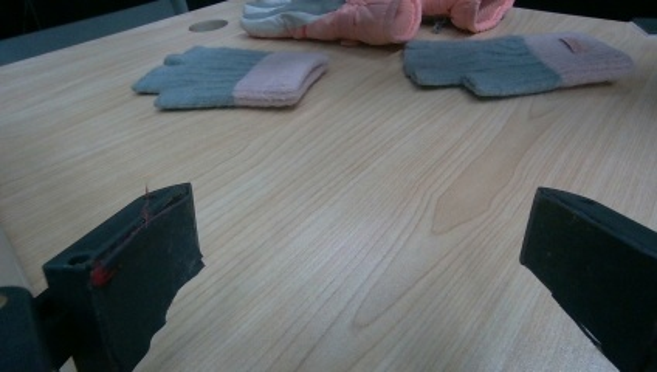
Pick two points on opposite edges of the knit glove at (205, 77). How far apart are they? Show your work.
Real size ≈ 15.9 cm
Endpoints: (140, 79), (321, 74)
Apparent size = √((321 − 140)² + (79 − 74)²) = 181 px
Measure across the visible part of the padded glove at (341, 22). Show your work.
Real size ≈ 18.7 cm
Endpoints: (242, 22), (419, 22)
Apparent size = 419 − 242 = 177 px
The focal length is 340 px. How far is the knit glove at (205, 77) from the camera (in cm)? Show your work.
Distance = focal length × real size / apparent size = 340 × 15.9 / 181 = 29.9 cm
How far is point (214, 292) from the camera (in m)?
0.141
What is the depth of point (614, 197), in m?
0.167
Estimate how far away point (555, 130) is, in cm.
21.3
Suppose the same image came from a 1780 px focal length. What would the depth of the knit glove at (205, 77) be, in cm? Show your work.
Distance = focal length × real size / apparent size = 1780 × 15.9 / 181 = 156.4 cm
